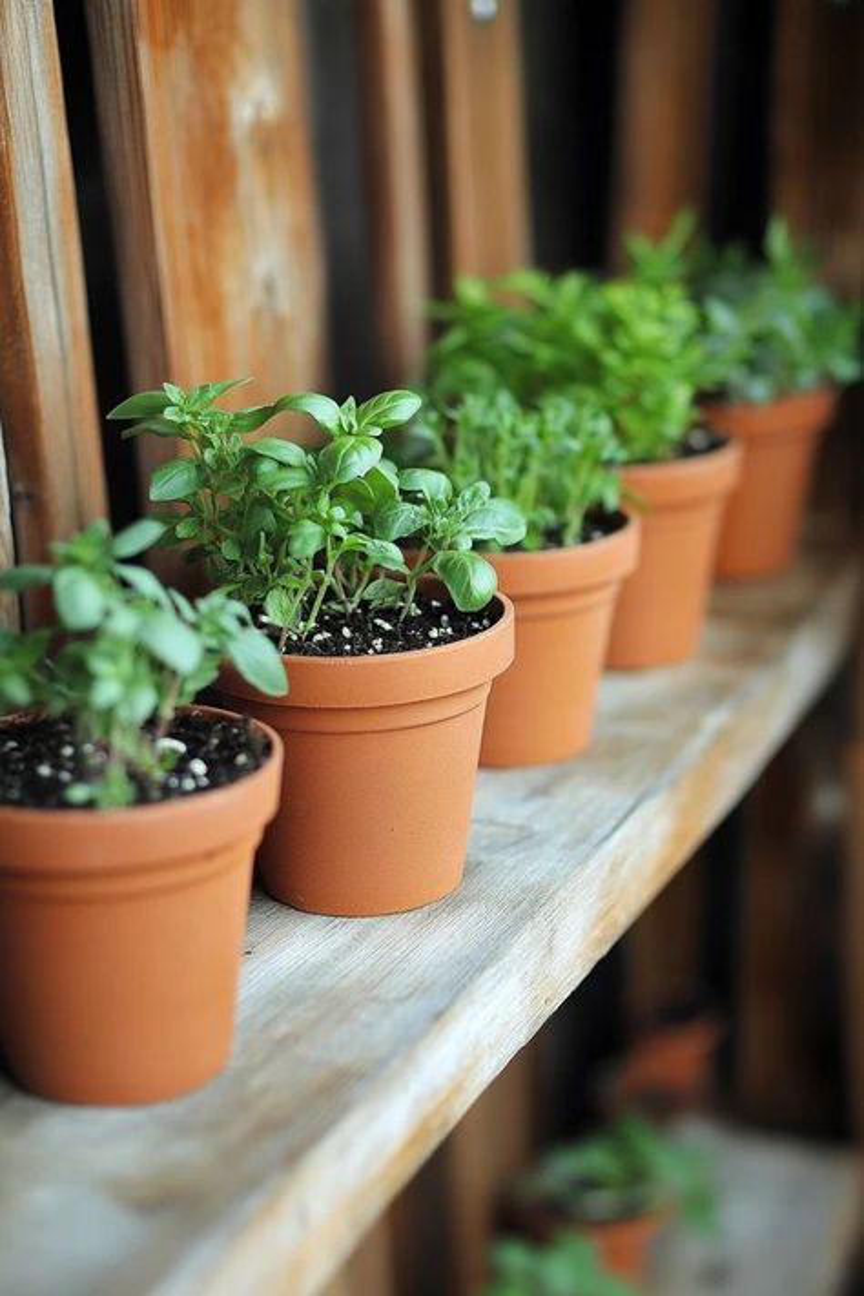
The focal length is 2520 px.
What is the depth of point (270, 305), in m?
1.09
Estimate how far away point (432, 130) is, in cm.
122.3
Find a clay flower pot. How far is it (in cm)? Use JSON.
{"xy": [376, 773], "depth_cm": 90.3}
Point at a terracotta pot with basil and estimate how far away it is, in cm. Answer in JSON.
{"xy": [350, 635], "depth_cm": 91.7}
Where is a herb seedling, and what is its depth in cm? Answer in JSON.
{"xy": [318, 507], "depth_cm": 88.1}
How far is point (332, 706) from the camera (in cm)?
88.7
